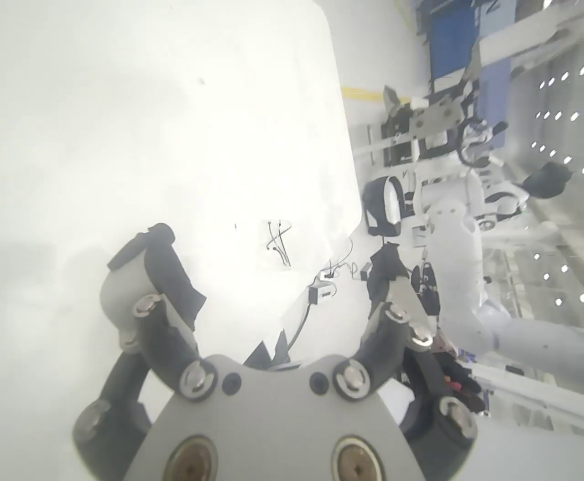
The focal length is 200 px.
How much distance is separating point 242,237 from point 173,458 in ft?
0.99

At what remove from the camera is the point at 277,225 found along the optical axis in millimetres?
404

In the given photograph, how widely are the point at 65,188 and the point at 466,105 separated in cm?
54.0

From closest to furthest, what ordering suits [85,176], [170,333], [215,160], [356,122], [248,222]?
[170,333] < [85,176] < [215,160] < [248,222] < [356,122]

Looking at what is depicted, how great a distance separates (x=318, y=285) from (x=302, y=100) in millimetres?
1429

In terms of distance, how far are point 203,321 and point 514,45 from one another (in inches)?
267.13

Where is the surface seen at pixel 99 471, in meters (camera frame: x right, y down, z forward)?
(-0.049, 0.063, 0.055)

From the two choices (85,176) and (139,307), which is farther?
(85,176)

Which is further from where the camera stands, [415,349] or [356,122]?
[356,122]

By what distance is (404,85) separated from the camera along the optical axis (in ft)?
11.21

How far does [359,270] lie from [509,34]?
5442mm

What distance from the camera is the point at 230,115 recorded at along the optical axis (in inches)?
12.77

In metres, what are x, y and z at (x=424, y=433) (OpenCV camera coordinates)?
(0.044, 0.059, 0.062)

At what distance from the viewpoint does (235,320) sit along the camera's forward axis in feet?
1.08

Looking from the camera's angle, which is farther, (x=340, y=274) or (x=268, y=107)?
(x=340, y=274)

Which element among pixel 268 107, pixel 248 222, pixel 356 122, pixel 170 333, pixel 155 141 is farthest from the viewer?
pixel 356 122

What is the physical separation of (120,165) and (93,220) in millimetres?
65

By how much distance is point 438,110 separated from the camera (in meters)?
0.34

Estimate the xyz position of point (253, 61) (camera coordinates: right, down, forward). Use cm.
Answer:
(-4.8, -31.0, 35.6)

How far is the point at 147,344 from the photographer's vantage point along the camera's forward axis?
0.07 meters

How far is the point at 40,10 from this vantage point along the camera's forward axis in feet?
0.59

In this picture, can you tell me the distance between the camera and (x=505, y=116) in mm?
4277

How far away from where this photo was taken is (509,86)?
13.430 feet
